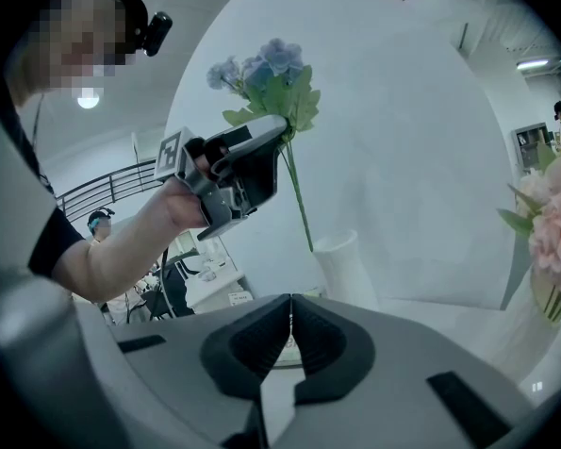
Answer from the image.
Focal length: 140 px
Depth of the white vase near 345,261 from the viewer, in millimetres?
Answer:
191
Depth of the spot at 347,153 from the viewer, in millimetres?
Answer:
263
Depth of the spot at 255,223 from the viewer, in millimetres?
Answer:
633
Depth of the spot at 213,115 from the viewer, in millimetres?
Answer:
617
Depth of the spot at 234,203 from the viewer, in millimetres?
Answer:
171
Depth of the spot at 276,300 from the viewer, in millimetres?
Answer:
95
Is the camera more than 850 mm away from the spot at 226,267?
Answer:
yes
